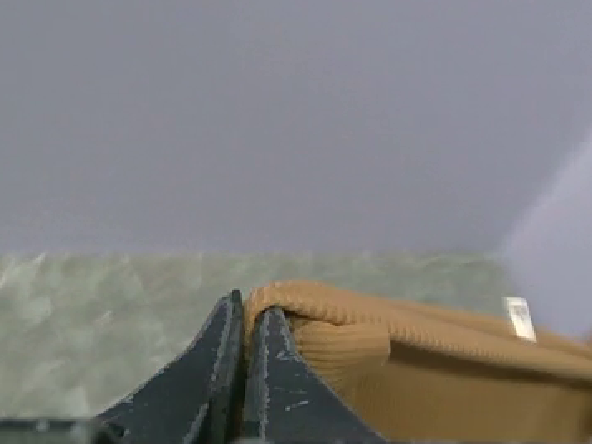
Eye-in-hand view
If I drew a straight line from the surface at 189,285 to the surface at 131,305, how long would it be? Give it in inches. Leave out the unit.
3.0
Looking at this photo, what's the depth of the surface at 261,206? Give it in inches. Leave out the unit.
30.0
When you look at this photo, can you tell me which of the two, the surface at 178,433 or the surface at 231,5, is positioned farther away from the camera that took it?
surface at 231,5
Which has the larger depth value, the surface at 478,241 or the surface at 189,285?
surface at 478,241
